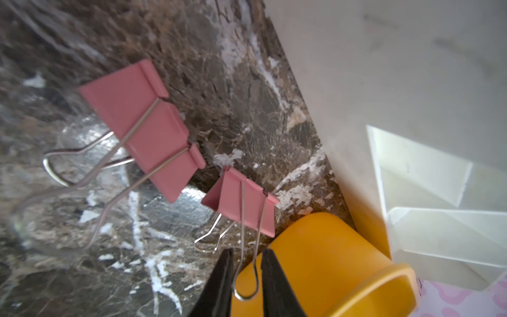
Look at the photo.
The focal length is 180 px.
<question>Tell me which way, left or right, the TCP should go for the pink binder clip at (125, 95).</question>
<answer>left</answer>
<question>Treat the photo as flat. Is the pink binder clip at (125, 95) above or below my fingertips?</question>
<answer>above</answer>
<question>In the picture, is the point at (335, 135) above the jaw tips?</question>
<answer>yes</answer>
